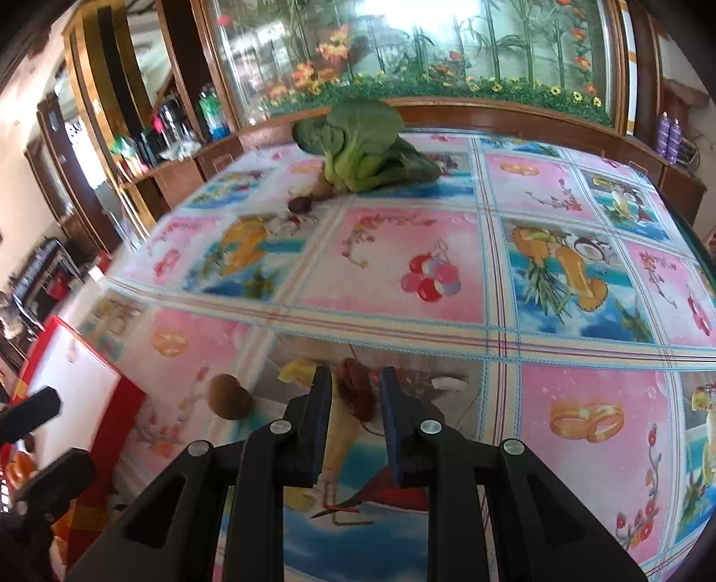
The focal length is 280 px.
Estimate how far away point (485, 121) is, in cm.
76.9
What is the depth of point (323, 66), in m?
0.790
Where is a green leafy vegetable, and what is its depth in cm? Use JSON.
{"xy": [358, 148], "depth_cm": 23.5}
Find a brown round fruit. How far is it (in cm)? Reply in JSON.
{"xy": [231, 396], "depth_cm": 12.1}
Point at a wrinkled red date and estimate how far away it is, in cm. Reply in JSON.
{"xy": [358, 396], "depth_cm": 11.9}
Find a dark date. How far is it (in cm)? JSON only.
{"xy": [300, 205], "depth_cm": 25.6}
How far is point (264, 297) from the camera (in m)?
0.190
